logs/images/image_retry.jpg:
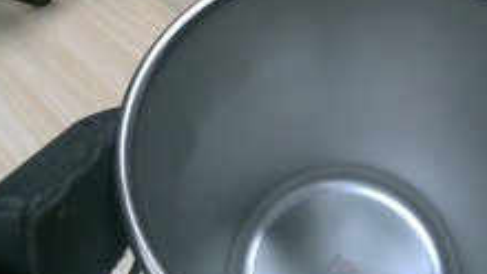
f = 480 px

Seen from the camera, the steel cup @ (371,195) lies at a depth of 4.6 inches.
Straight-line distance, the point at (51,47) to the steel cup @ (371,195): 9.5 inches.
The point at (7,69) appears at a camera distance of 11.6 inches.
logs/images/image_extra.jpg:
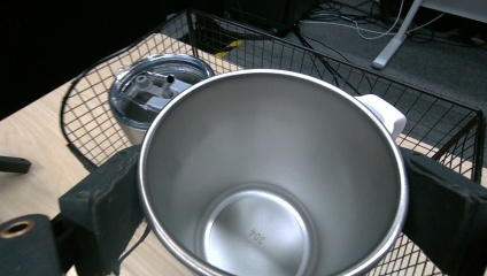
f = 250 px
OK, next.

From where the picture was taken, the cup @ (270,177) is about 4.7 inches away.
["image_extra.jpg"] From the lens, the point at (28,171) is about 13.9 inches away.
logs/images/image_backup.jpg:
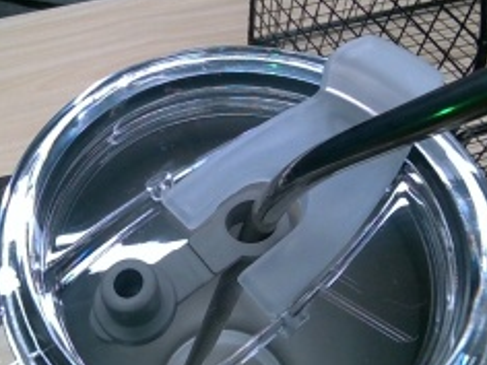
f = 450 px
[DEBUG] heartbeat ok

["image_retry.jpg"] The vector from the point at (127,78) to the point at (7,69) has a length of 2.8 inches.
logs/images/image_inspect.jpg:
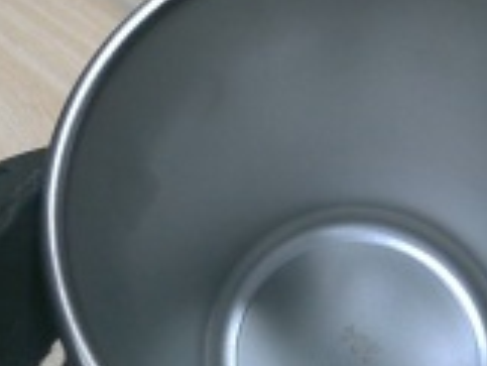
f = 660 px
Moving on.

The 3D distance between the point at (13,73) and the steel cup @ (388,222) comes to 6.0 inches.
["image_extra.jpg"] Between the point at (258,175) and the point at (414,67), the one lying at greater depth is the point at (414,67).
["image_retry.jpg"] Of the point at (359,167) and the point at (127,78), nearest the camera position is the point at (359,167).
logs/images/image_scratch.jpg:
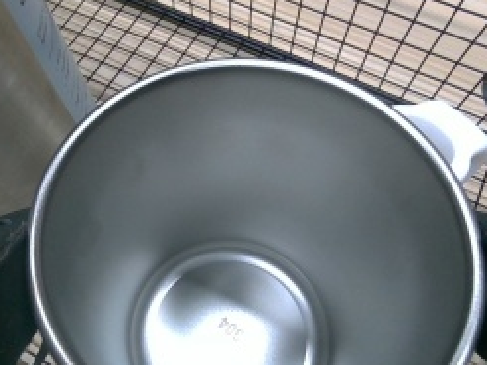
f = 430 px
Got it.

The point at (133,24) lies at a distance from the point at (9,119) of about 6.7 inches.
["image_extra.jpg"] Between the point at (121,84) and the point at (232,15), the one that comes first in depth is the point at (121,84).
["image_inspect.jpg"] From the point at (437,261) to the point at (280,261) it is 1.1 inches.
